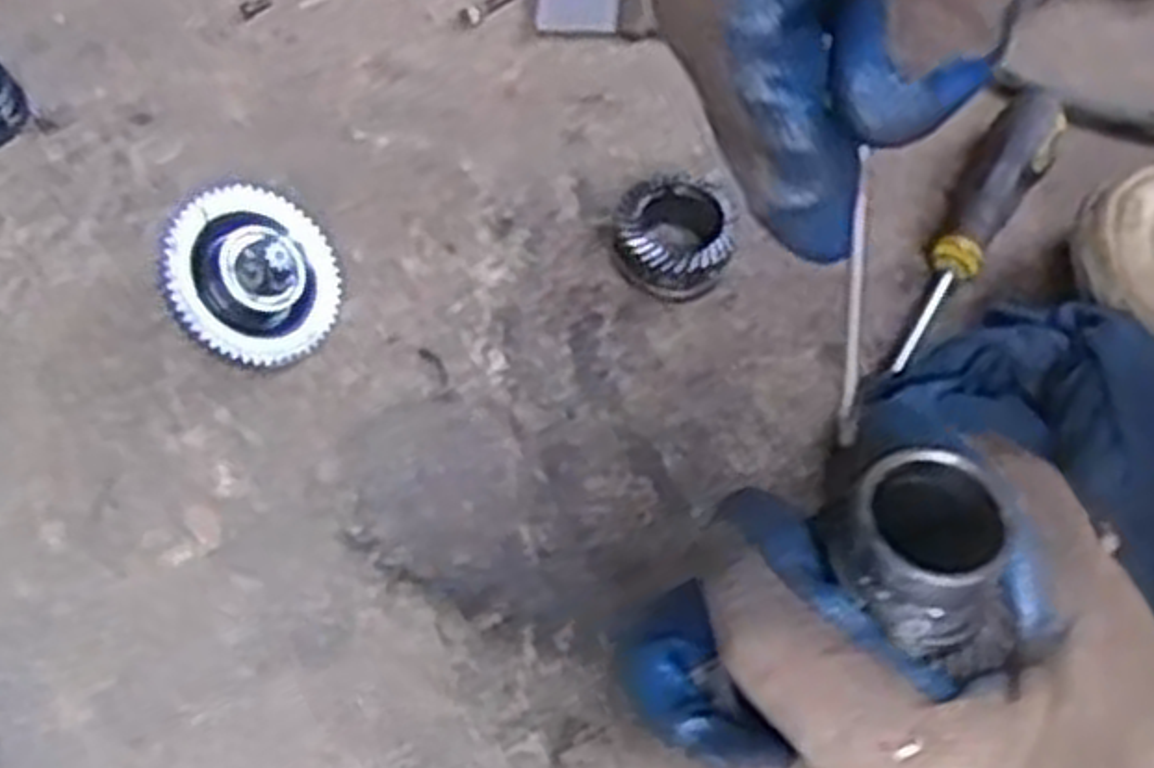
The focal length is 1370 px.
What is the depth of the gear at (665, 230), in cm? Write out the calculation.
Endpoints: (672, 174), (672, 302)
Real span ~ 4.9 cm
Span in the image = 302 - 174 = 128 px
Depth = focal length * real span / span in the image = 1370 * 4.9 / 128 = 52.4 cm
